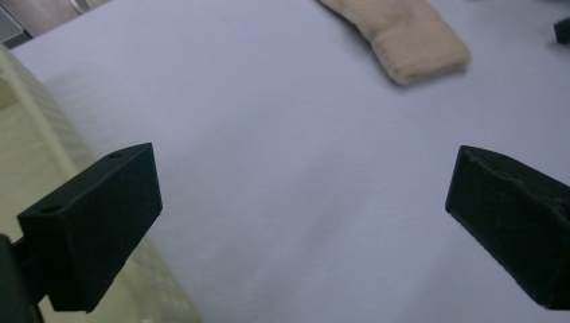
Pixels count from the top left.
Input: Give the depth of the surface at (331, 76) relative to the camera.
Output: roughly 26.5 cm
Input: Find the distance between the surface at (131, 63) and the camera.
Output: roughly 28.5 cm
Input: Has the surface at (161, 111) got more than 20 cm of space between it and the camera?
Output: yes
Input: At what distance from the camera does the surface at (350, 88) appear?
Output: roughly 25.6 cm
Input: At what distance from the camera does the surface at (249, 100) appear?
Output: roughly 25.5 cm
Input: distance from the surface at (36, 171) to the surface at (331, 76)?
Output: roughly 25.1 cm
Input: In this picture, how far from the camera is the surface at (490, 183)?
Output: roughly 6.8 cm
